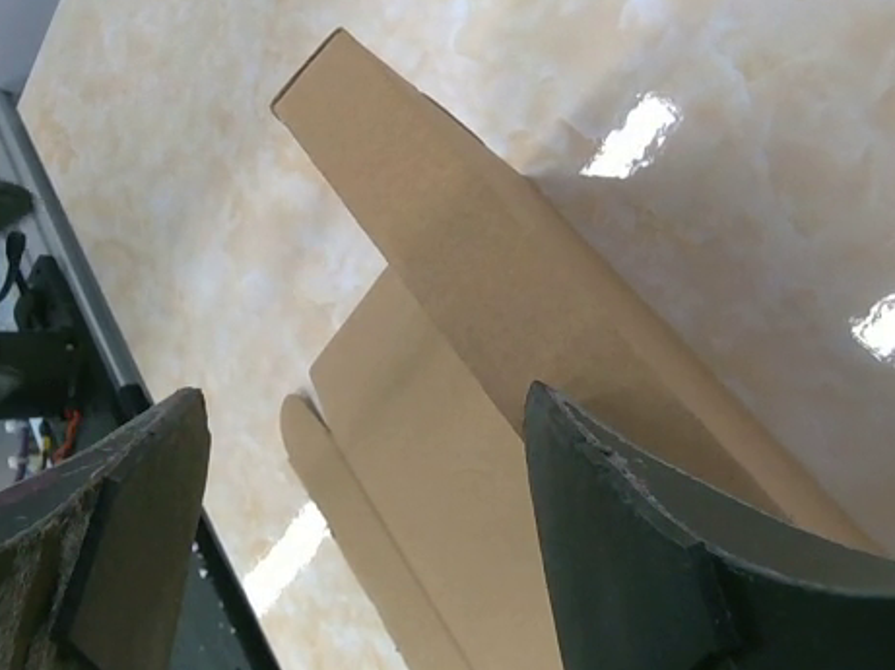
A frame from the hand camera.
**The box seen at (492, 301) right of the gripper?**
yes

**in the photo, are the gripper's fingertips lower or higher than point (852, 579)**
higher

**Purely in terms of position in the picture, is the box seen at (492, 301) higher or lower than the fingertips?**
higher

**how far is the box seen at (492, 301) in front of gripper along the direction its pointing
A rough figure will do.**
0.03 m

